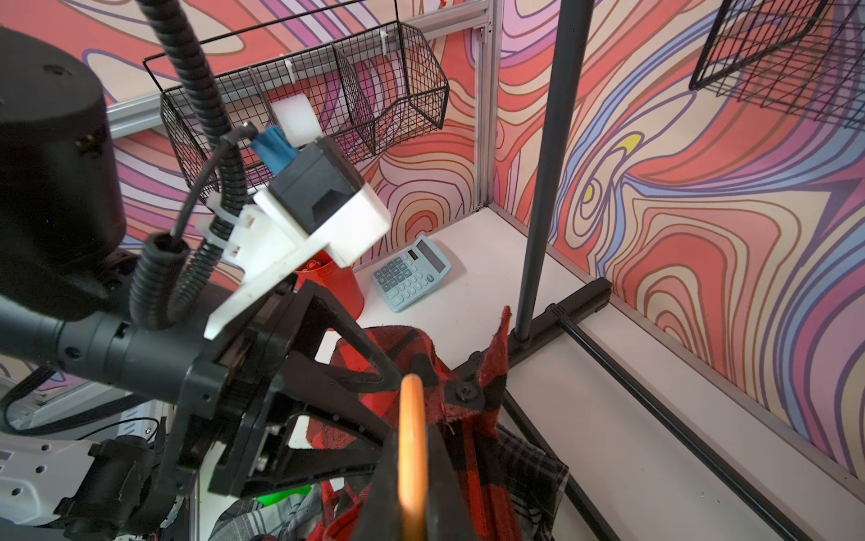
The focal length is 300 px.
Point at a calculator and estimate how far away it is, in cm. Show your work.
Pixel: (407, 278)
Endpoints: (383, 296), (441, 251)
Apparent size = √((441 − 383)² + (296 − 251)²) = 73 px
Real size ≈ 14.7 cm
Distance from the camera = focal length × real size / apparent size = 300 × 14.7 / 73 = 60.4 cm
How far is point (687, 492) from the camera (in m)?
0.362
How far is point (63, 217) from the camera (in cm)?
10.8
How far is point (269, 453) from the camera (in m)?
0.143
